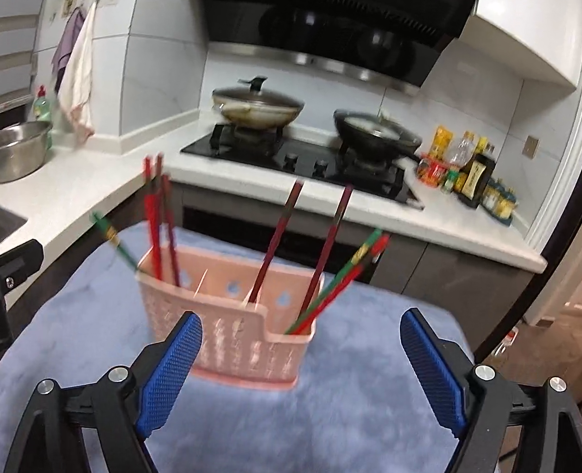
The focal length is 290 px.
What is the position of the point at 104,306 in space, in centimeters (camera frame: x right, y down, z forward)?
(-28.6, 10.6, 36.3)

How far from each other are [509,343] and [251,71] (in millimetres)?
1790

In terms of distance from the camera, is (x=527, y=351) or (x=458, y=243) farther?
(x=527, y=351)

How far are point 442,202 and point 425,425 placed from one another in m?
0.85

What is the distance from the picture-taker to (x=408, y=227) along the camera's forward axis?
73.3 centimetres

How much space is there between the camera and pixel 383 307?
1.592 ft

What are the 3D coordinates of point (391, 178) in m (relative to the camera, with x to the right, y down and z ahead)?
(0.352, -0.206, 0.954)

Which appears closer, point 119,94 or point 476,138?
point 119,94

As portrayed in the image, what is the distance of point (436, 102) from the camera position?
3.461 ft

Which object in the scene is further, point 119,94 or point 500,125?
point 500,125

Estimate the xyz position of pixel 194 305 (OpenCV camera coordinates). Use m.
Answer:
(-0.088, 0.062, 0.247)

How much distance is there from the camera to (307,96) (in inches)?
44.24

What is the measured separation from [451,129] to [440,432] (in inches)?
48.87

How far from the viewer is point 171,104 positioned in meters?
0.94

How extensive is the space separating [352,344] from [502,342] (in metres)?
1.21

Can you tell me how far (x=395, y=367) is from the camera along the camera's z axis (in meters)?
0.37

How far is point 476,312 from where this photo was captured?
2.908 feet

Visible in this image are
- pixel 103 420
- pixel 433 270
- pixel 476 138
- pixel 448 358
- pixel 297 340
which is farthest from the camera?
pixel 476 138

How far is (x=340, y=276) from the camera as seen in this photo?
0.28 m

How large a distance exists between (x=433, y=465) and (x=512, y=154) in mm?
1330

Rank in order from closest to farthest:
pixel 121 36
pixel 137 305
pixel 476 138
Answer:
pixel 137 305, pixel 121 36, pixel 476 138

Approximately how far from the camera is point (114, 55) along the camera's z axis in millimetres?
565

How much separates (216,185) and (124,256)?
521 millimetres
